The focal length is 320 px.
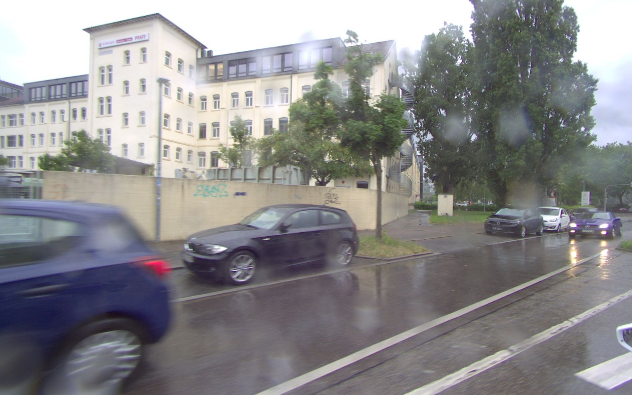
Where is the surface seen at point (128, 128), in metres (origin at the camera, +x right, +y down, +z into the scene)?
(-22.84, -8.24, 38.89)

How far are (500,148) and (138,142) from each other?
40.3 meters

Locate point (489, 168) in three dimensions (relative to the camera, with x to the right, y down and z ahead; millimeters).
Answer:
(18943, -3316, 35880)

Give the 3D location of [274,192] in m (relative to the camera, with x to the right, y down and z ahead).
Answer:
(-1.66, -0.29, 12.27)

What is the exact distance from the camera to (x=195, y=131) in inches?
1734

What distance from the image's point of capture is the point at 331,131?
32.3 ft

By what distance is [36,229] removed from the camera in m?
2.34

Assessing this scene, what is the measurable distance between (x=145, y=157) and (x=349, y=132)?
3577 centimetres

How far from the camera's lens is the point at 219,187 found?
35.8 feet

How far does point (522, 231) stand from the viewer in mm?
17102

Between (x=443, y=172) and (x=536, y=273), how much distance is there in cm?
4149

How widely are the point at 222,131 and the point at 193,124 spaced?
16.5 feet

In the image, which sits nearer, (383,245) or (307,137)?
(383,245)

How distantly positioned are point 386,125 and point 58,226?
28.2ft

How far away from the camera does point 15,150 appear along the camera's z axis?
5699 cm

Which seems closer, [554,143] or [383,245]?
[383,245]

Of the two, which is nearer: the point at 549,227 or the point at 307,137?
the point at 307,137

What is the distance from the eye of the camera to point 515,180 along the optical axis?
33198 millimetres

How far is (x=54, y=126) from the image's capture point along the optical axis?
5328cm

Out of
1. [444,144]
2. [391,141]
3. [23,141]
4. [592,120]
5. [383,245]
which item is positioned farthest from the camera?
[23,141]

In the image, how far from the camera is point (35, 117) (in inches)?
2163

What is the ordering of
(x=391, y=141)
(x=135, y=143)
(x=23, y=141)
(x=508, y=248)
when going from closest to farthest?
(x=391, y=141) → (x=508, y=248) → (x=135, y=143) → (x=23, y=141)

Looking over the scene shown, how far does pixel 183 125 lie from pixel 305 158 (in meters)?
29.7
